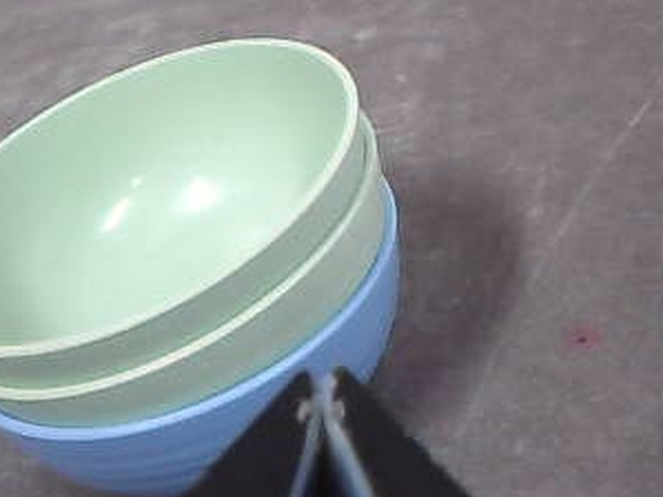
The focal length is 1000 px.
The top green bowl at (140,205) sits 35 cm from the camera.
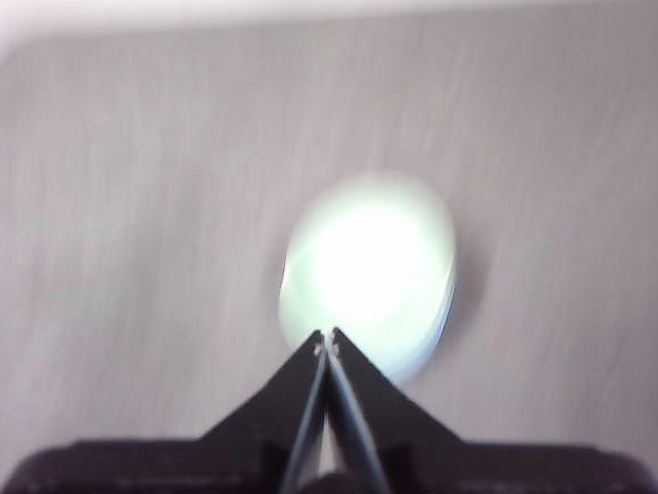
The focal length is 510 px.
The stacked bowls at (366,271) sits 49 cm from the camera.
